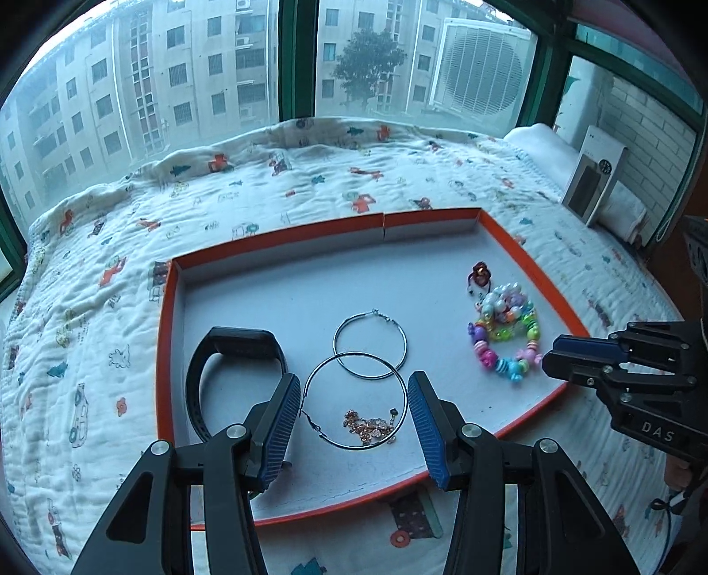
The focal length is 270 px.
Relative to the camera, the spot at (446,370) sits at a depth of 6.7 in.
Relative to the camera, the spot at (518,147) is deeper than the spot at (373,197) by 6.4 in.
The spot at (322,89) has a depth from the camera of 13.0 in.
Of the spot at (368,537) and the spot at (436,319), the shallower in depth is the spot at (368,537).
In camera coordinates, the spot at (422,344) has a depth of 7.1 in.
